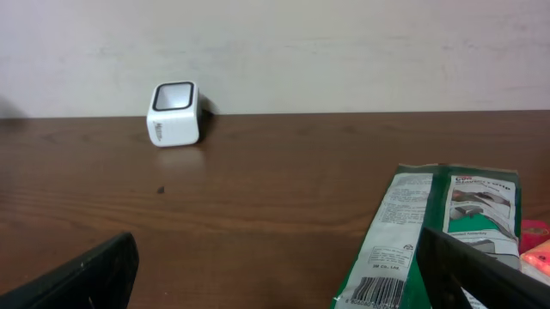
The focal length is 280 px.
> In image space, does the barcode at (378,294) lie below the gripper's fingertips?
Yes.
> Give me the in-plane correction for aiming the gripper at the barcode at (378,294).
Needs 3 inches to the right and 5 inches down to point at the barcode at (378,294).
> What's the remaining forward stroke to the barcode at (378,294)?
3 inches in the pointing direction.
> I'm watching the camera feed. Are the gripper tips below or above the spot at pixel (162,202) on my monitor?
The gripper tips appear below the spot at pixel (162,202) in the image.
